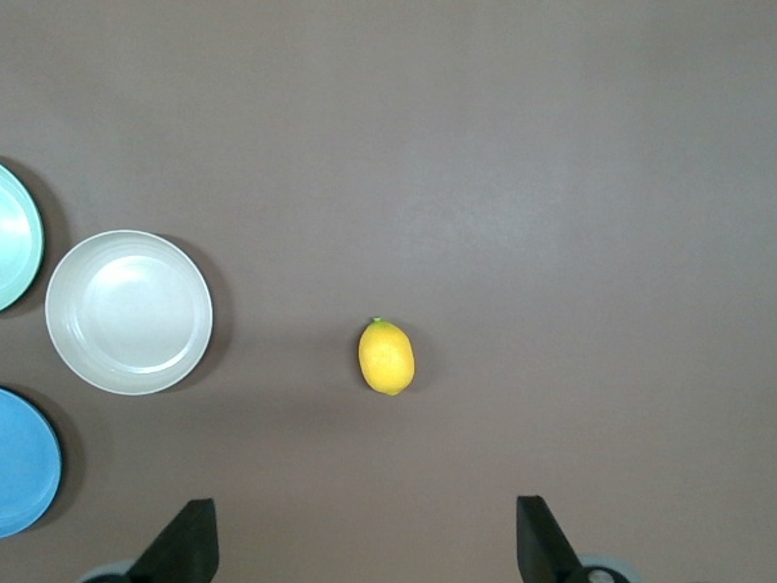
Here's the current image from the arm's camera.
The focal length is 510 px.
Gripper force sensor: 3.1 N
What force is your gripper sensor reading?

My gripper force sensor reads 3.1 N.

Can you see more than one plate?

Yes, more than one.

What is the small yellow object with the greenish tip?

It is a lemon.

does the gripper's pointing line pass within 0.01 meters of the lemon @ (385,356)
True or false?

False.

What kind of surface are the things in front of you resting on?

A plain grey-brown surface.

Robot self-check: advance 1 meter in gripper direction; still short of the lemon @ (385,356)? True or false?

False.

